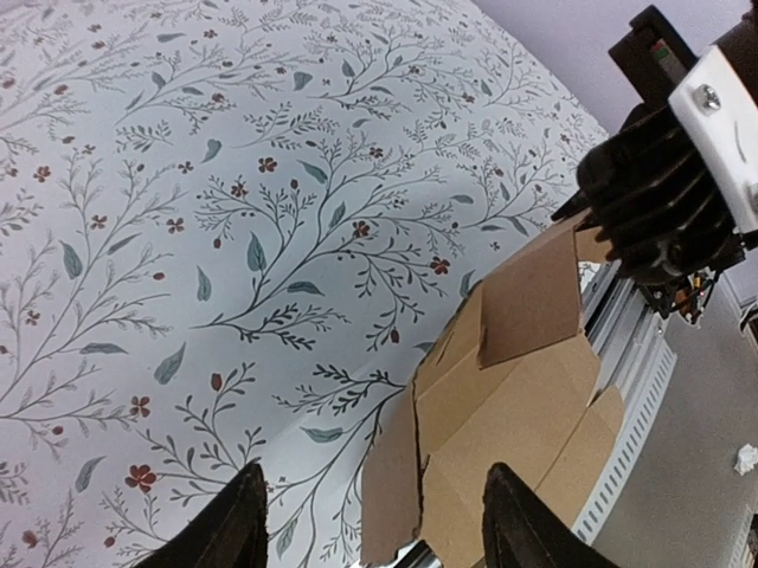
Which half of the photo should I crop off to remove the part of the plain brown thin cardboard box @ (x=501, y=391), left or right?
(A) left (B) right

B

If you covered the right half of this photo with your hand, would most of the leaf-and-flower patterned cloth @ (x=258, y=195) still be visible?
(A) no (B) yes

B

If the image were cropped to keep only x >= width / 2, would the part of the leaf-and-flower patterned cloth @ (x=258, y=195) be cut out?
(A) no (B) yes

B

